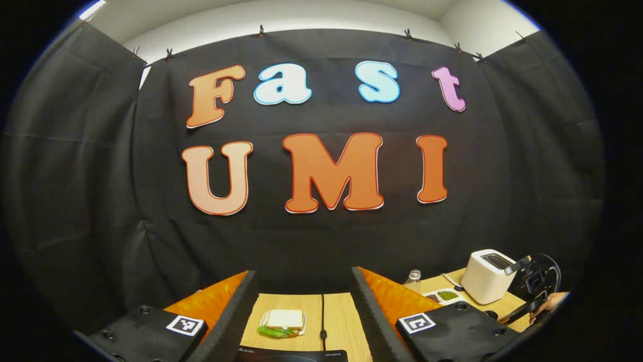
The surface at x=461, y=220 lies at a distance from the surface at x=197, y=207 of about 106.0cm.
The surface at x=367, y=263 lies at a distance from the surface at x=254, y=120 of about 71.1cm.
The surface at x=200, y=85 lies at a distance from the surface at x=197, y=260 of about 83.8cm.
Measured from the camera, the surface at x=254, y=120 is 64.1cm away.
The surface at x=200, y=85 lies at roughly 62.2cm from the camera.
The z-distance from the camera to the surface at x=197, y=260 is 69.0cm.
